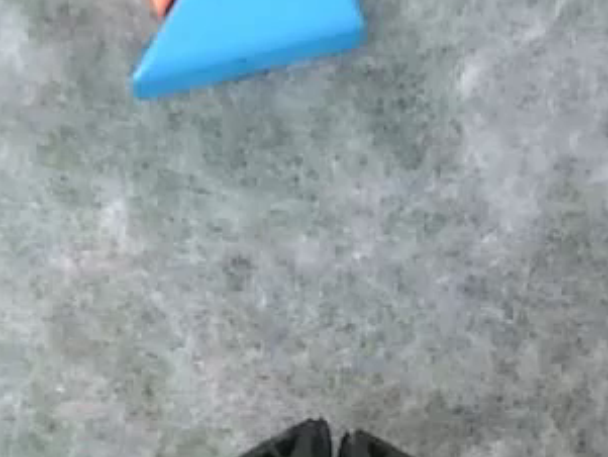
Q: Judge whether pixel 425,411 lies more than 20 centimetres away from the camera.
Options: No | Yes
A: No
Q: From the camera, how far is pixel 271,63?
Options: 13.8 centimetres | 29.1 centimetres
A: 13.8 centimetres
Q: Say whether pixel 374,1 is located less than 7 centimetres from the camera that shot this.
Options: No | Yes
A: No
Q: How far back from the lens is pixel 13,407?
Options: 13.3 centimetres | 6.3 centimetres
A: 13.3 centimetres
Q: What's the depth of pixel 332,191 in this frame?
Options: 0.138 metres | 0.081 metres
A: 0.138 metres
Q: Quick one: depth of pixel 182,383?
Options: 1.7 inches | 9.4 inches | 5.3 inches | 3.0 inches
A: 5.3 inches
